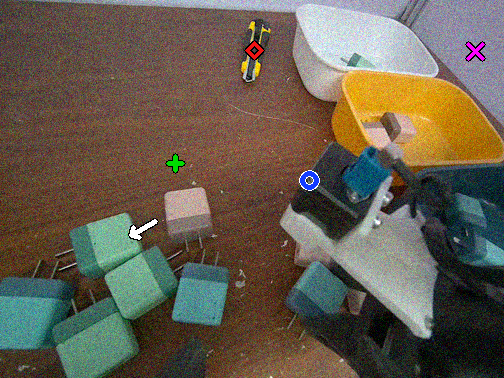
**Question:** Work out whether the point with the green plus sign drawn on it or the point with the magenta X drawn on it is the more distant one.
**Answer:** point with the magenta X drawn on it

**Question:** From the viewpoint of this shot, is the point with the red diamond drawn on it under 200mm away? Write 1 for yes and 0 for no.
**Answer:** 0

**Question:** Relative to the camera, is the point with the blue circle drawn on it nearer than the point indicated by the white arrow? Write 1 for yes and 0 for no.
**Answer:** 1

